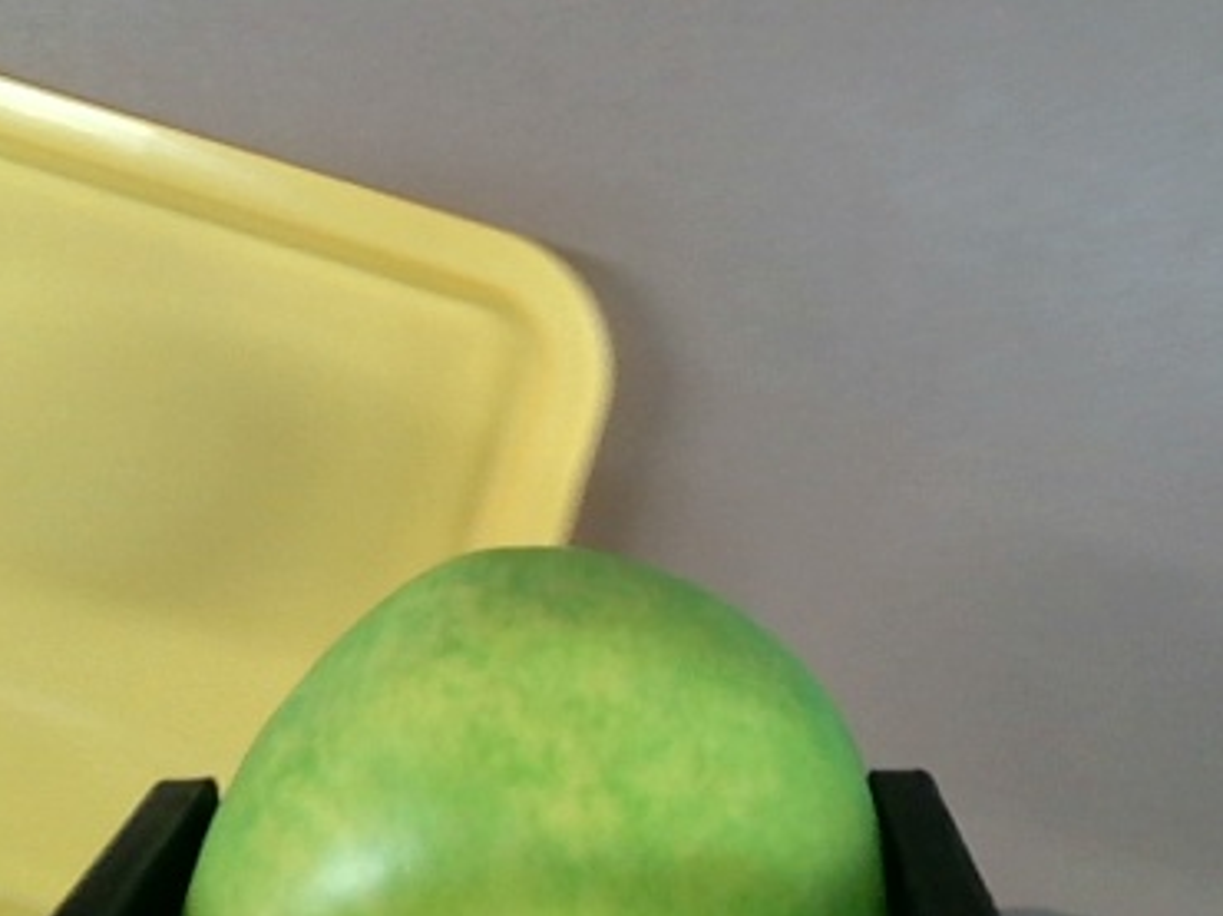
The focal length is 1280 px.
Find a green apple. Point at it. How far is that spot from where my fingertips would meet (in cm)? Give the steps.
Where the fingertips would meet: at (544, 811), depth ~ 16.4 cm
Green apple: at (537, 871), depth ~ 12.3 cm
Ahead = object depth - fingertip depth = 12.3 - 16.4 = -4.1 cm
Right of the fingertips ~ 0.2 cm
Down from the fingertips ~ -0.9 cm
Total distance = sqrt(ahead**2 + right**2 + down**2) = sqrt((-4.1)**2 + 0.2**2 + (-0.9)**2) = 4.2 cm
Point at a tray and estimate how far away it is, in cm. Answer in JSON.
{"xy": [8, 421], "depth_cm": 36.3}
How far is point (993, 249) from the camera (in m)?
0.346
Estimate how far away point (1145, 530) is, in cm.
35.4
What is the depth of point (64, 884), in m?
0.380
